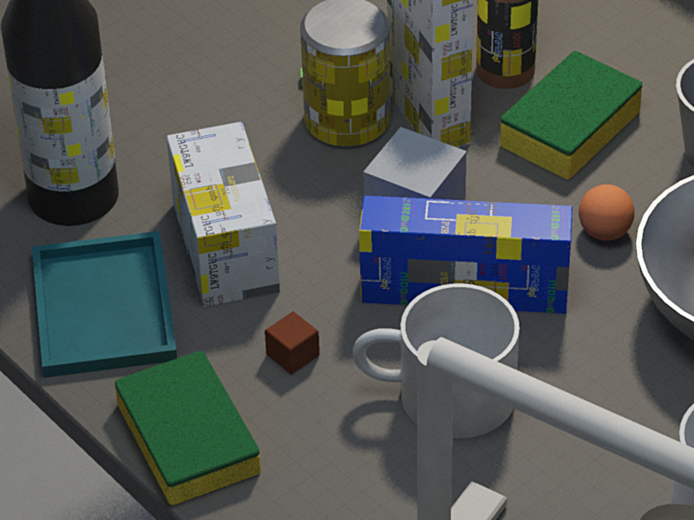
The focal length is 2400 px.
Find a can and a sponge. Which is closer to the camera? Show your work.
Can: at (345, 72), depth ≈ 197.4 cm
Sponge: at (187, 427), depth ≈ 178.6 cm
Depths: 178.6 < 197.4
Answer: sponge
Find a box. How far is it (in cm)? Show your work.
Position in the image: (465, 250)
Opposite edges: (359, 249), (569, 259)
Size in the image = √((569 - 359)² + (259 - 249)²) = 210 px
True size ≈ 16.3 cm
Depth = focal length · true size / size in the image = 2400 · 16.3 / 210 = 186.3 cm
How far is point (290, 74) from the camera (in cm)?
210.6
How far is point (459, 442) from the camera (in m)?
1.806
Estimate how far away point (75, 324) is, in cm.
189.6
